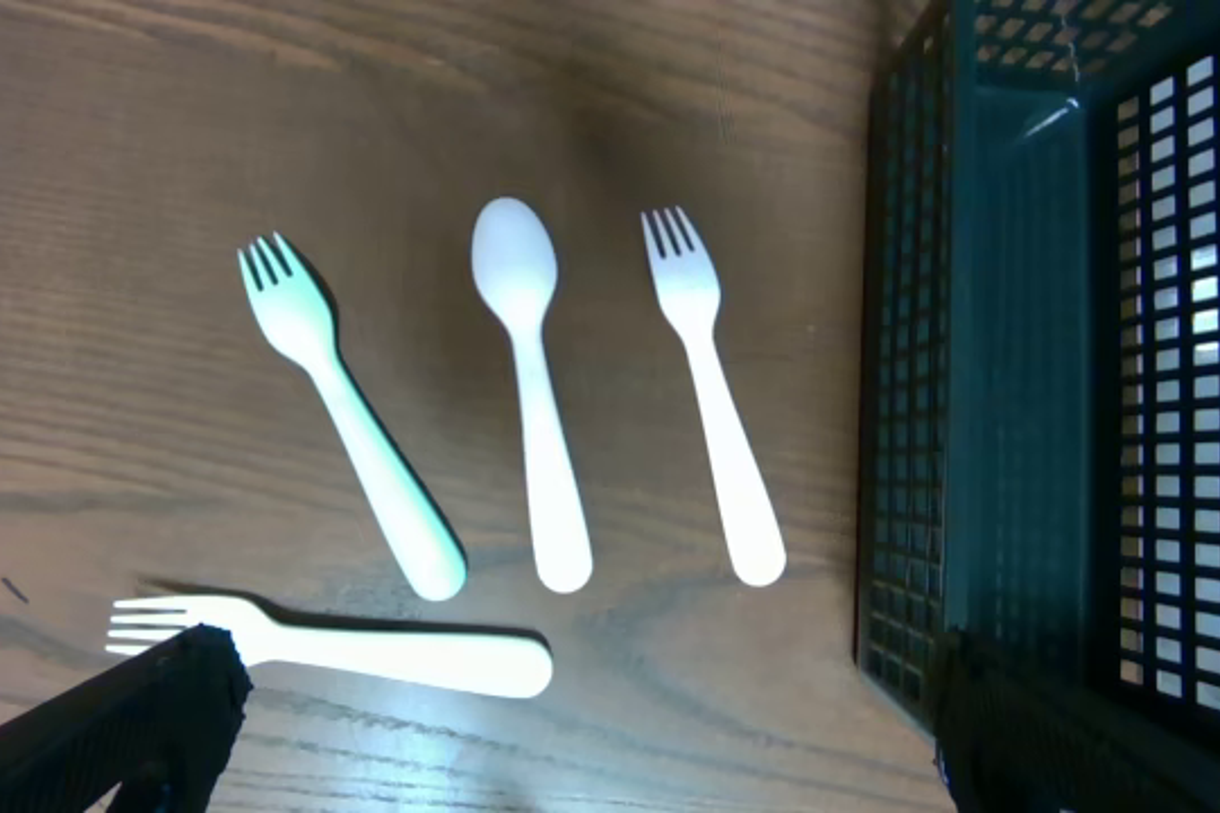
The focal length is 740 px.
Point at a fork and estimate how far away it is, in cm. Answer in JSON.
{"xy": [685, 274], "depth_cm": 30.1}
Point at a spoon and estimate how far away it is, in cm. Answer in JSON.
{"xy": [513, 258], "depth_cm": 29.3}
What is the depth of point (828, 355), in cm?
31.0
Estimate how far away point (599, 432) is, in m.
0.298
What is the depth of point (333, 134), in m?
0.298
